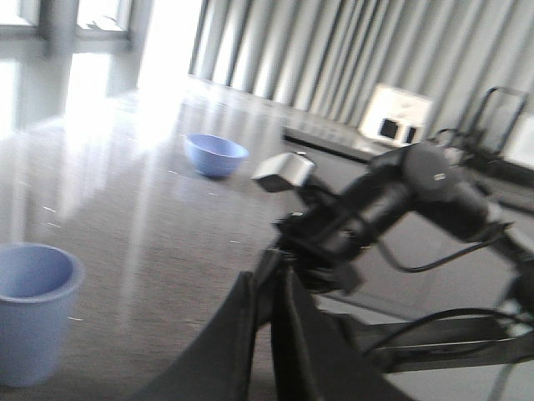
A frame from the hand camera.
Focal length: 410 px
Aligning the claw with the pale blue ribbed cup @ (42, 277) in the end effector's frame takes 213 mm left and 153 mm down.
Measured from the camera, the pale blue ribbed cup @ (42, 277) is 400 mm away.
